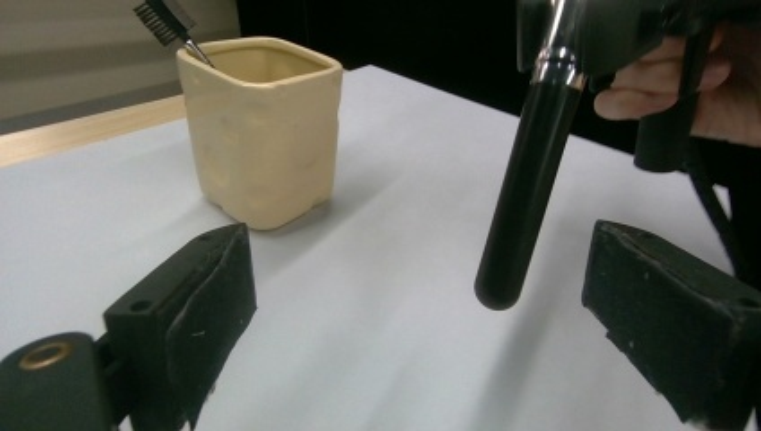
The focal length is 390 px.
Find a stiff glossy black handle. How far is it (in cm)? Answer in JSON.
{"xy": [548, 114], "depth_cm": 12.4}
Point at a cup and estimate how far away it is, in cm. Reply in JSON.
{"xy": [262, 99], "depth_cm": 21.5}
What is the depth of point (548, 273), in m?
0.29
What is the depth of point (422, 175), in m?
0.37
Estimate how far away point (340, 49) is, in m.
1.22
